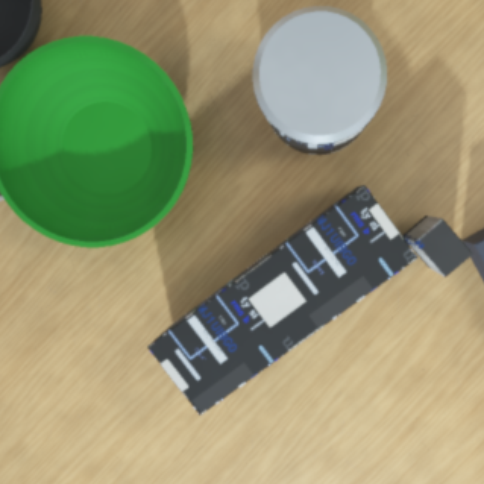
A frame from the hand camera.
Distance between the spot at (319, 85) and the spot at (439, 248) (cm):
12.6
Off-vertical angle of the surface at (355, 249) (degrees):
90
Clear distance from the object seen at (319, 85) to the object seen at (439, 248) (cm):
7.3
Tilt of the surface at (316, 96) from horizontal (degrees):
0
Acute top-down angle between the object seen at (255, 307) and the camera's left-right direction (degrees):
37
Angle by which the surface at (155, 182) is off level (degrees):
37
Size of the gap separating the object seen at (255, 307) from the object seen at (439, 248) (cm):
0.5
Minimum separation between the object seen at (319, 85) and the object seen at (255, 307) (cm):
2.8
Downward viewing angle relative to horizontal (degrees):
83
